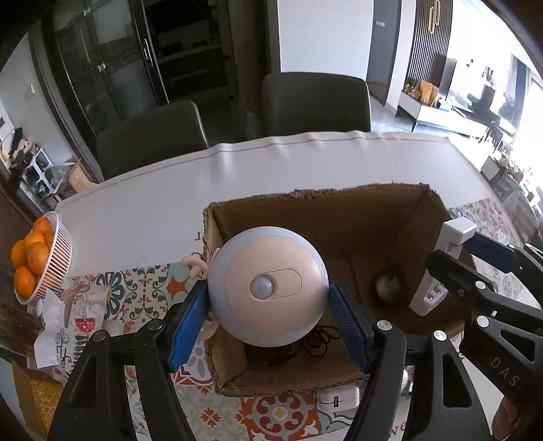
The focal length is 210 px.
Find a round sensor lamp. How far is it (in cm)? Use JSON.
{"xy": [268, 285], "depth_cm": 10.3}
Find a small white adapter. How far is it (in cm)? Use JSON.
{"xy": [338, 400], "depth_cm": 16.3}
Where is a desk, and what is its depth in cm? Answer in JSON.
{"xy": [143, 210], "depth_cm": 38.4}
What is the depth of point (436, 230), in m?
0.175
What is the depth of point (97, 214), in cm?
39.3
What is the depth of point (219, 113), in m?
2.086
